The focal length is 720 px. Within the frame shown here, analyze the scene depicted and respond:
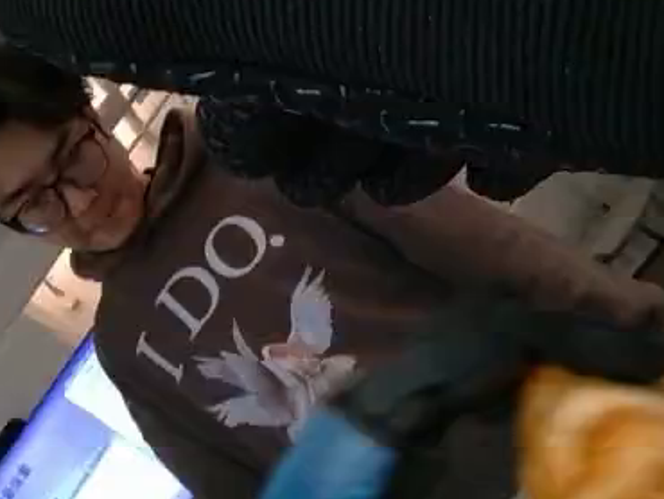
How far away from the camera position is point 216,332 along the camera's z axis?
26.21 inches

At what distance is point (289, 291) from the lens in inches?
25.87

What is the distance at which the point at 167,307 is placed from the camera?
26.76 inches

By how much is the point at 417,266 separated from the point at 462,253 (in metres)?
0.043

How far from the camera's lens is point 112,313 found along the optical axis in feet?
2.327

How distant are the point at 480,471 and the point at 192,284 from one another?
0.310 m

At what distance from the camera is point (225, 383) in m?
0.666

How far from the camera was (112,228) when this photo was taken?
65.9cm

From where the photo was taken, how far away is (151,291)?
686 millimetres

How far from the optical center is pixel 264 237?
662mm

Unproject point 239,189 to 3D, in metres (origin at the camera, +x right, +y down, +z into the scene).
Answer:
(-0.086, -0.056, 0.673)

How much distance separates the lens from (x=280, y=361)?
65.0cm

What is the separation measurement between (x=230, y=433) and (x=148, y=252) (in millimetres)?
190

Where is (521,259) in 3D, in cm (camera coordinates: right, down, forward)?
(16.4, 0.9, 63.0)

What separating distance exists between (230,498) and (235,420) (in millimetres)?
109

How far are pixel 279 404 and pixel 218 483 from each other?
0.449ft

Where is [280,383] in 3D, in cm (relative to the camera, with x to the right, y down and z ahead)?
(-4.7, 12.2, 65.1)
